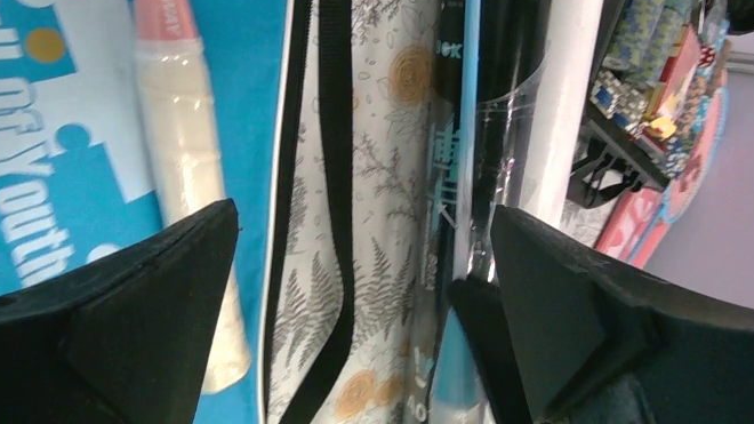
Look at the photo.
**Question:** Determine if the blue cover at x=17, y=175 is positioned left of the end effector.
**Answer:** Yep.

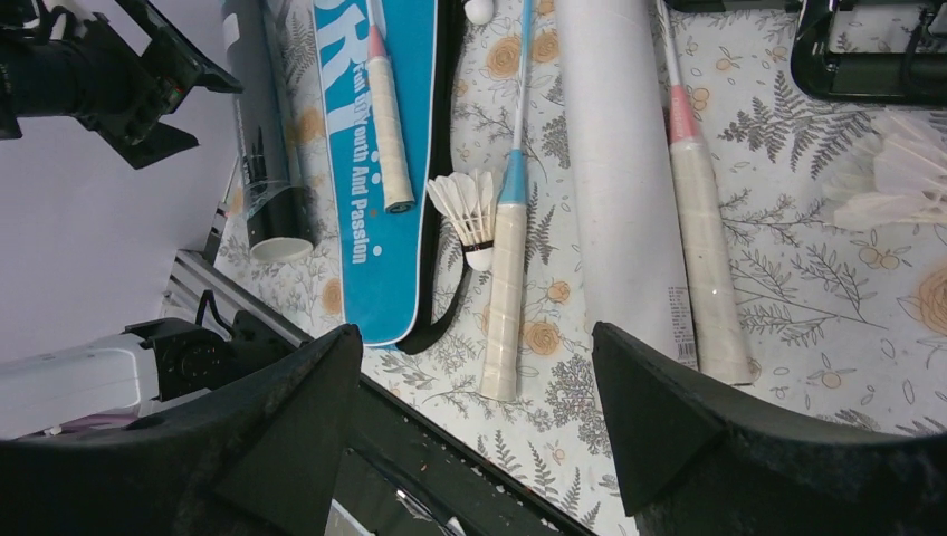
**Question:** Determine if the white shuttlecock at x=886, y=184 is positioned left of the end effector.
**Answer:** Nope.

